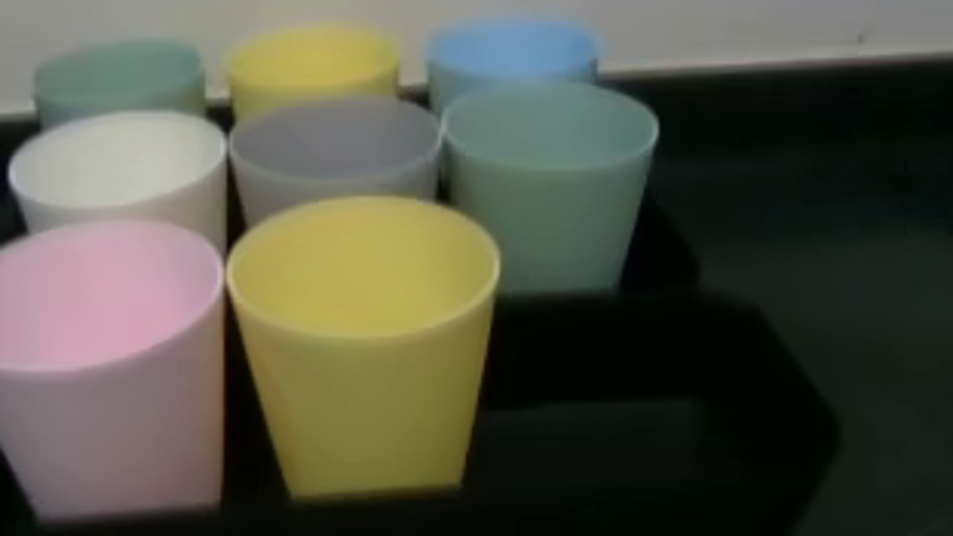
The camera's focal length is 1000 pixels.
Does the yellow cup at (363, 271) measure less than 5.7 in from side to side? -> Yes.
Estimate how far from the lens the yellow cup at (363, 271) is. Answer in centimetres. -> Around 32.5 cm.
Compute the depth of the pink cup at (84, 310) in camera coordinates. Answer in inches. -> 12.4 in from the camera.
